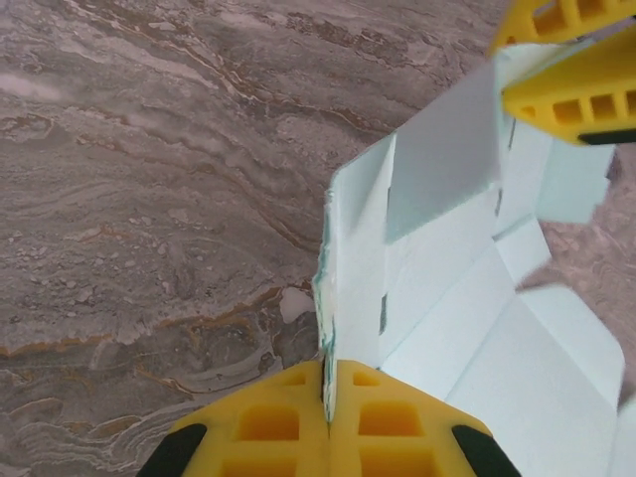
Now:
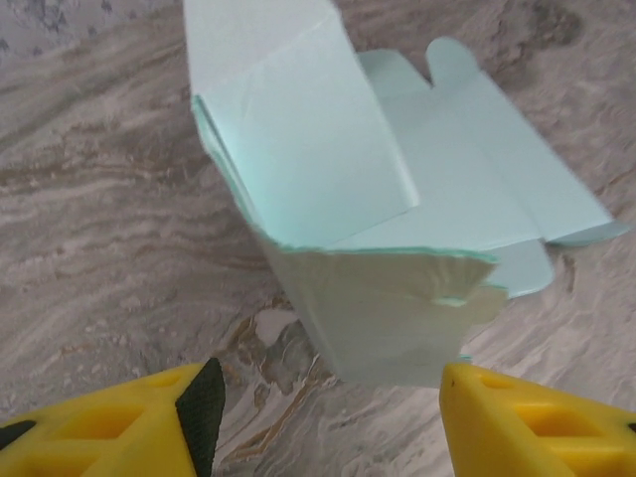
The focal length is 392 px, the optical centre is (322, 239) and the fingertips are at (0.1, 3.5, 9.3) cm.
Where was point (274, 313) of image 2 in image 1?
[300, 295]
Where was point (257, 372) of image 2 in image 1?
[269, 340]
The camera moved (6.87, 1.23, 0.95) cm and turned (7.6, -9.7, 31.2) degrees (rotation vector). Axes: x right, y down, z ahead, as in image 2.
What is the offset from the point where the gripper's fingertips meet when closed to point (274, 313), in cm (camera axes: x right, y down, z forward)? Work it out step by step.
Same point in image 1: (300, 295)
Lens distortion: small
Corrected for the turn = (300, 295) rotated by (-7.6, 9.7, -31.2) degrees = (412, 333)
Parallax in x = 412 - 274 = 138 px
Pixels from centre = 412 - 322 = 90 px
Depth = (focal length × move right - pixels from centre × move ahead) / parallax = (392 × 6.87 - 90 × 0.95) / 138 = (2693.04 - 85.5) / 138 = 2607.54 / 138 = 18.9 cm
Right of the camera = (x - centre x) × depth / focal length = (274 - 322) × 18.9 / 392 = -2.3 cm
Down from the camera = (y - centre y) × depth / focal length = (313 - 239) × 18.9 / 392 = 3.6 cm
Offset = (right, down, depth) - fingertips = (-2.3, 3.6, 18.9) - (0.1, 3.5, 9.3) = (-2.4, 0.1, 9.6) cm
Between the fingers? no
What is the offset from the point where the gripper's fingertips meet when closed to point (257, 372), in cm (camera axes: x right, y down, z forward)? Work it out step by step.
Same point in image 1: (269, 340)
Lens distortion: small
Corrected for the turn = (269, 340) rotated by (-7.6, 9.7, -31.2) degrees = (409, 391)
Parallax in x = 409 - 257 = 152 px
Pixels from centre = 409 - 322 = 87 px
Depth = (focal length × move right - pixels from centre × move ahead) / parallax = (392 × 6.87 - 87 × 0.95) / 152 = (2693.04 - 82.65) / 152 = 2610.39 / 152 = 17.2 cm
Right of the camera = (x - centre x) × depth / focal length = (257 - 322) × 17.2 / 392 = -2.9 cm
Down from the camera = (y - centre y) × depth / focal length = (372 - 239) × 17.2 / 392 = 5.8 cm
Offset = (right, down, depth) - fingertips = (-2.9, 5.8, 17.2) - (0.1, 3.5, 9.3) = (-3.0, 2.3, 7.9) cm
Between the fingers? no
